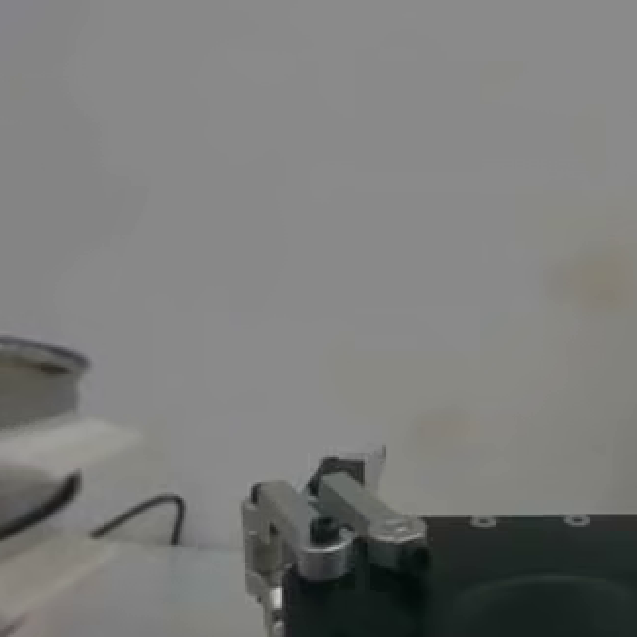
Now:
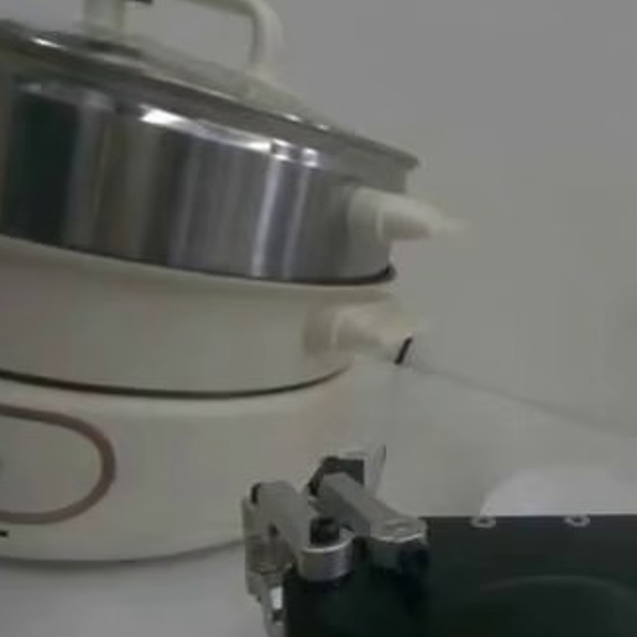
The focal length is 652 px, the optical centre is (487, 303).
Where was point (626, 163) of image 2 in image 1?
[382, 294]
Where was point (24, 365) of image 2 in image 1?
out of view
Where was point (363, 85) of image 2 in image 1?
[88, 253]
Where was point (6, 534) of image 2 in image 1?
out of view
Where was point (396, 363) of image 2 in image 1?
[171, 543]
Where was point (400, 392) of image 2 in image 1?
[163, 587]
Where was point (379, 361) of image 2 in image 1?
[146, 548]
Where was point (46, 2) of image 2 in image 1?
out of view
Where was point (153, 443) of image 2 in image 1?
out of view
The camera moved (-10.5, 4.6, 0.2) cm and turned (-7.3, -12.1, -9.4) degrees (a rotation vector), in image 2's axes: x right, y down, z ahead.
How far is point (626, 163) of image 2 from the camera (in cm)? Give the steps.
In image 1: (382, 294)
Lens distortion: small
With the camera's turn undone = (382, 294) rotated by (7.3, 12.1, 9.4) degrees = (530, 205)
Parallax in x = 530 - 626 = -96 px
Pixels from centre = 530 - 487 = 43 px
Depth = (focal length · move right - pixels from centre · move ahead) / parallax = (652 · (-10.5) - 43 · 0.2) / (-96) = (-6846 - 8.6) / (-96) = -6854.6 / (-96) = 71.4 cm
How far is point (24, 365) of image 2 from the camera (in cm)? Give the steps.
In image 1: out of view, so can't triangulate
Estimated depth ≈ 26.0 cm
